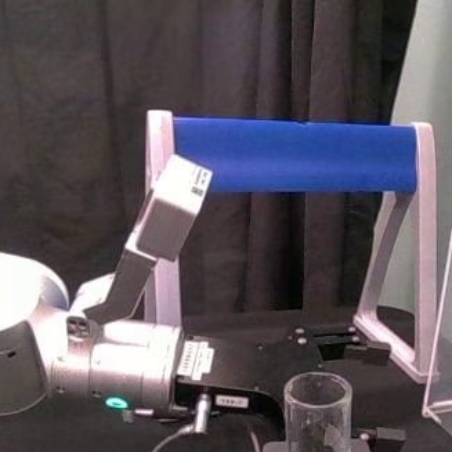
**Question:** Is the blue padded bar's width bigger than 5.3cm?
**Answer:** Yes.

